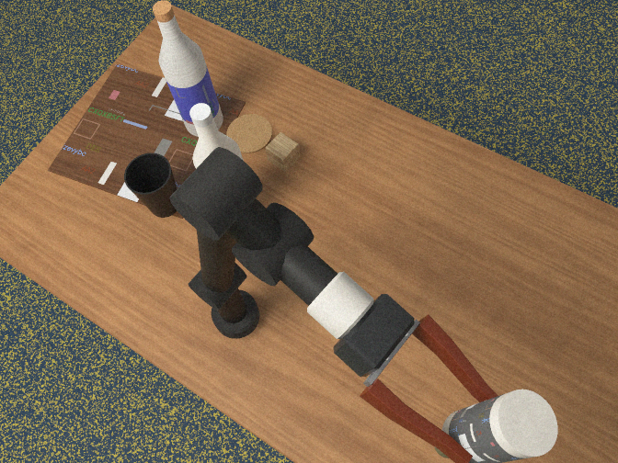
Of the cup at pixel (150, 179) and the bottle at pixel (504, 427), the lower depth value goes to the bottle.
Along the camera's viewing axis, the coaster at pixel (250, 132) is 126.5cm out.
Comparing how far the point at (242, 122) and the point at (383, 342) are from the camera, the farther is the point at (242, 122).
